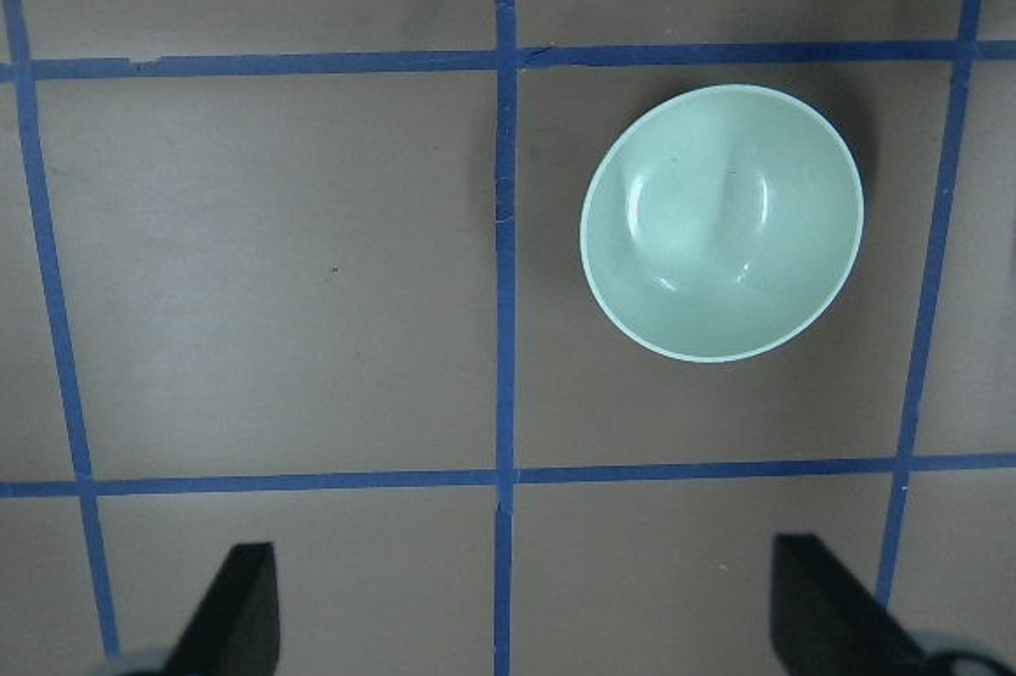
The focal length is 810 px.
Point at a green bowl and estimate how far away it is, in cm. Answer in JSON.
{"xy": [722, 219], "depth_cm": 43.9}
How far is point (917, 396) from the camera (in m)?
0.473
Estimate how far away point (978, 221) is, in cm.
44.5
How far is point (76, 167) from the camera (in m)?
0.425
